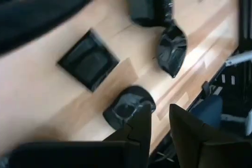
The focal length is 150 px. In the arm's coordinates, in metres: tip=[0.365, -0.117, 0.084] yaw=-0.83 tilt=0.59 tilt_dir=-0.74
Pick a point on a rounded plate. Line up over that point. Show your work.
Rounded plate: pixel (128, 105)
Spot straight below the gripper: (101, 75)
Gap right in the image ≈ 0.038 m
Gap up in the image ≈ -0.054 m
Image right, in the arm's axes = (cos(yaw), sin(yaw)) = (cos(-0.83), sin(-0.83)) = (0.675, -0.738)
Image up, in the arm's axes = (-sin(yaw), cos(yaw)) = (0.738, 0.675)
Move = gap right · image right + gap up · image up = 0.038 · (0.675, -0.738) + (-0.054) · (0.738, 0.675) = (-0.014, -0.064) m
Target = tip + move = (0.365, -0.117) + (-0.014, -0.064) = (0.351, -0.181) m
Distance to move = √((-0.014)² + (-0.064)²) = 0.066 m
Lined up to begin with (within 0.02 m)? 0.066 ≥ 0.02, so no
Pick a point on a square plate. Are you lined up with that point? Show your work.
Square plate: pixel (88, 60)
Spot straight below the gripper: (101, 75)
Gap right in the image ≈ -0.016 m
Gap up in the image ≈ 0.023 m
Image right, in the arm's axes = (cos(yaw), sin(yaw)) = (cos(-0.83), sin(-0.83)) = (0.675, -0.738)
Image up, in the arm's axes = (-sin(yaw), cos(yaw)) = (0.738, 0.675)
Move = gap right · image right + gap up · image up = -0.016 · (0.675, -0.738) + 0.023 · (0.738, 0.675) = (0.006, 0.027) m
Target = tip + move = (0.365, -0.117) + (0.006, 0.027) = (0.371, -0.090) m
Distance to move = √(0.006² + 0.027²) = 0.028 m
Lined up (within 0.02 m)? 0.028 ≥ 0.02, so no
